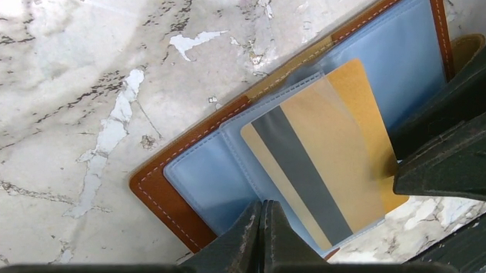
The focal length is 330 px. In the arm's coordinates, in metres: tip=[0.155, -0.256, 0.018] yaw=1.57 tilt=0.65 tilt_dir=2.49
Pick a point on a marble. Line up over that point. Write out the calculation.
Marble: pixel (99, 59)
Where the gripper would land: (257, 199)
Error right in the image ~ -0.056 m
Error up in the image ~ 0.064 m
Image right, in the arm's axes = (cos(yaw), sin(yaw)) = (cos(1.57), sin(1.57)) = (0.001, 1.000)
Image up, in the arm's axes = (-sin(yaw), cos(yaw)) = (-1.000, 0.001)
Move = error right * image right + error up * image up = -0.056 * (0.001, 1.000) + 0.064 * (-1.000, 0.001) = (-0.064, -0.056) m
New position = tip + move = (0.155, -0.256) + (-0.064, -0.056) = (0.091, -0.312) m
Length of the move = sqrt((-0.064)**2 + (-0.056)**2) = 0.085 m
Lined up before the move (within 0.02 m)? 0.085 >= 0.02, so no
